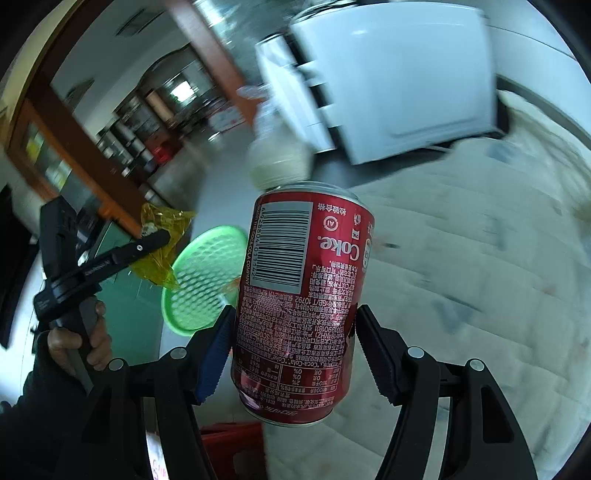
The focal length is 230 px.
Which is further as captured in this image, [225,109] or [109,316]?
[225,109]

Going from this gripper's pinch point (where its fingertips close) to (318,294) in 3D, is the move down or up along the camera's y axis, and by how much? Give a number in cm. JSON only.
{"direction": "up", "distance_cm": 2.0}

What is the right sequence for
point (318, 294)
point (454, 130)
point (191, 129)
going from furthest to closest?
point (191, 129) → point (454, 130) → point (318, 294)

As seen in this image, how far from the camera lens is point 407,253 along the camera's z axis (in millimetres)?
224

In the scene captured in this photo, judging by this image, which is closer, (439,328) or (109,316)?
(439,328)

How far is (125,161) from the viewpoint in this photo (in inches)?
143.48

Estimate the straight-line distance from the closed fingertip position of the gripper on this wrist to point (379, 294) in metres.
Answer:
0.118

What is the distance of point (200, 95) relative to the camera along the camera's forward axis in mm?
4200

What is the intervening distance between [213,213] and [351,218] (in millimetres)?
2061

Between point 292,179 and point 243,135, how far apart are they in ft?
10.187

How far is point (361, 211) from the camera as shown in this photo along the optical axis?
0.095 metres

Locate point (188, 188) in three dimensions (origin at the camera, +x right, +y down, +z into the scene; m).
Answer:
(-1.418, -0.831, 2.674)

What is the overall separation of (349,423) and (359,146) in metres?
0.344

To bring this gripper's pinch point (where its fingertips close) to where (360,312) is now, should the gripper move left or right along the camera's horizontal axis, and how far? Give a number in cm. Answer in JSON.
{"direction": "right", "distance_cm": 2.9}

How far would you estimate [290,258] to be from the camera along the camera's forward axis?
8.8 centimetres

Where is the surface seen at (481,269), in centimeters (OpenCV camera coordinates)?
(19.0, 1.8, 17.4)

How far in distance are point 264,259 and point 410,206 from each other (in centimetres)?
23.1

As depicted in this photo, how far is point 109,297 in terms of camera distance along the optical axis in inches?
42.47

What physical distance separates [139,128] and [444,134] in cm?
569.3

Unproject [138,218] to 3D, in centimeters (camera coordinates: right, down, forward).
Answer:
(-113.8, -24.0, 134.3)

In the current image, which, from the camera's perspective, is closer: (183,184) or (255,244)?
(255,244)

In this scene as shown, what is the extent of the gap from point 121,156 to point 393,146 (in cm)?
549.9

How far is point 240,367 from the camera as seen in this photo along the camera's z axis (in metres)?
0.093

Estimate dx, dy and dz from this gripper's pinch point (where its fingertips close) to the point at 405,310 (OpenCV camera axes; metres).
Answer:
(0.103, 0.020, 0.064)

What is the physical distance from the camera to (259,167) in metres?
0.376

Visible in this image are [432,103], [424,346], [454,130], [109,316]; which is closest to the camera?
[424,346]

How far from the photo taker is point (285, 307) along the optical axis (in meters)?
0.086
